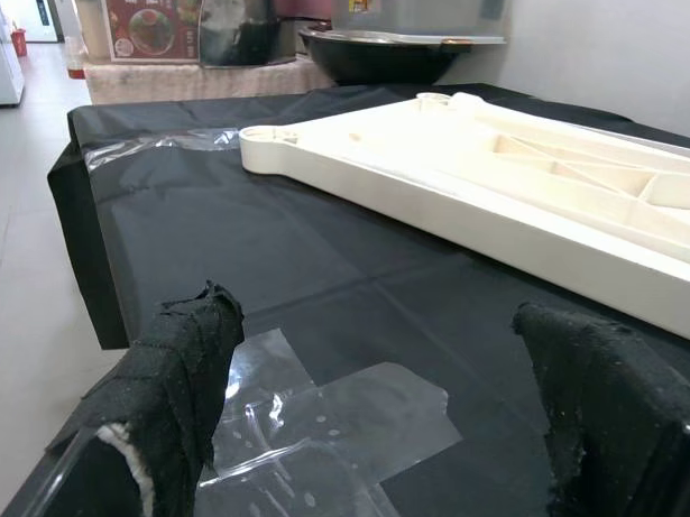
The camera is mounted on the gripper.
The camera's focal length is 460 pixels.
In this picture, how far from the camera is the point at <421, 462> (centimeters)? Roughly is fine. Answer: Approx. 18 cm
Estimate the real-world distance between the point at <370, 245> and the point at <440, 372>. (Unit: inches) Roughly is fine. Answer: Approx. 5 in
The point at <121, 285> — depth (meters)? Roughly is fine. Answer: Approx. 0.28 m
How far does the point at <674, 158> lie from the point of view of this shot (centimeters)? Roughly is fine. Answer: Approx. 45 cm
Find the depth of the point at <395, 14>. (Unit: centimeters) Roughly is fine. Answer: Approx. 78 cm
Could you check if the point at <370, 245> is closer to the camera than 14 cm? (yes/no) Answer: No
